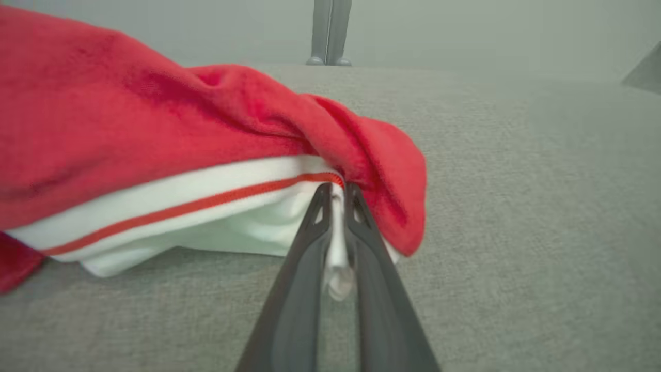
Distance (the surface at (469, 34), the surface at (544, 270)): 23.6 inches
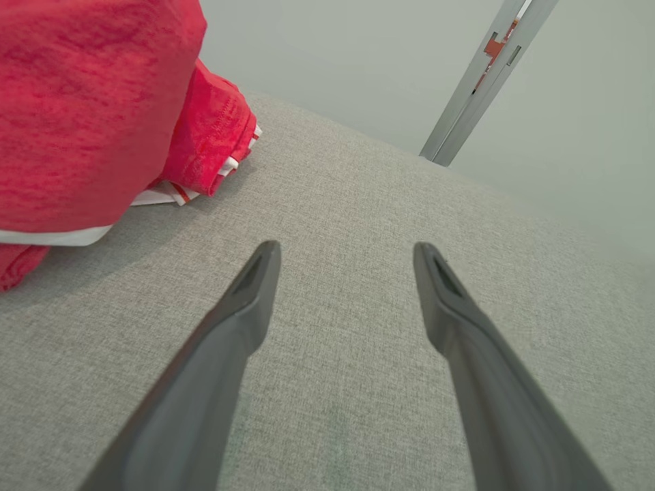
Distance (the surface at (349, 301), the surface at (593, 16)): 26.2 inches
